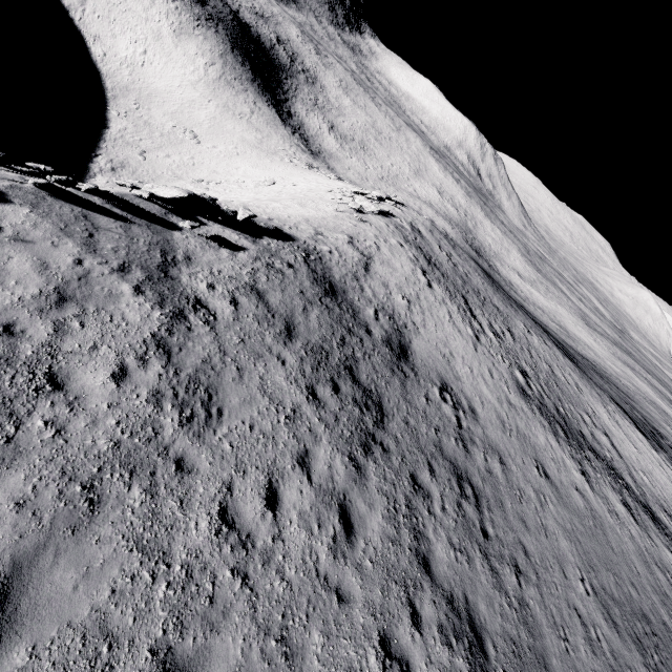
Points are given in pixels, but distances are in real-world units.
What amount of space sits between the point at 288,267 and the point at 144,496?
9.65m

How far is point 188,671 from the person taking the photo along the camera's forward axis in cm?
485

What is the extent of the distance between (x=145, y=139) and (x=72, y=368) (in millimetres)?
56852

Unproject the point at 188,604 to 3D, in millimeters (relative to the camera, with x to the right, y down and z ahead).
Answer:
(-2339, 4254, 5328)

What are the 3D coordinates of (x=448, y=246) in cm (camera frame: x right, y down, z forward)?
(1176, -935, 3500)

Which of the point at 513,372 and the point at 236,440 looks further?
the point at 513,372

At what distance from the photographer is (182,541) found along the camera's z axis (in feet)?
19.0

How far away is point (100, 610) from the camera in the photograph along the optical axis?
4727 millimetres

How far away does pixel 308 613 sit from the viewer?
20.4ft

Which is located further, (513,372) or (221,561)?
(513,372)

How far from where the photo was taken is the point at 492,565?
9766mm

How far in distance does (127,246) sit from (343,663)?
11.2 m

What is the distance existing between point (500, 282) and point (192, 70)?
69839mm

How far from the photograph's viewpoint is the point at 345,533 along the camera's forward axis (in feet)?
25.2

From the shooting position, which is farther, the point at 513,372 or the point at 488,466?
the point at 513,372

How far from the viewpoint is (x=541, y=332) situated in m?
36.3

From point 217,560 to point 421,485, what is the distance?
20.6 ft

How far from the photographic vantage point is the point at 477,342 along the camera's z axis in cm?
2105

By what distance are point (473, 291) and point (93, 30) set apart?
237 feet

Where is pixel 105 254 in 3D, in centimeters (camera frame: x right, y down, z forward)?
(-614, -217, 895)

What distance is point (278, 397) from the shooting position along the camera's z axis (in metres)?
9.03

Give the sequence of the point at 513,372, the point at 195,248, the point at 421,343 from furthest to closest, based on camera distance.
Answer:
the point at 513,372, the point at 421,343, the point at 195,248

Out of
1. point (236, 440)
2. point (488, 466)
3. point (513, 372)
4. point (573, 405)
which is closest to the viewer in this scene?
point (236, 440)
